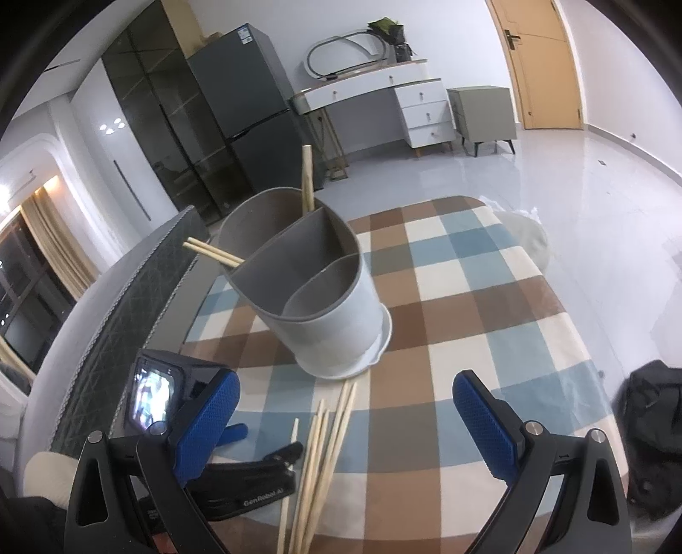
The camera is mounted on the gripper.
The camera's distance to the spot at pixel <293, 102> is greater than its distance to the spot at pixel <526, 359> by 47 inches.
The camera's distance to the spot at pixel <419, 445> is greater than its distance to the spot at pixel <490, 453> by 5 inches.
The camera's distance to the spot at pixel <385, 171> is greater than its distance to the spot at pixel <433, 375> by 56 inches.
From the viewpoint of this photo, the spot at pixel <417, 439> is 8 inches away.
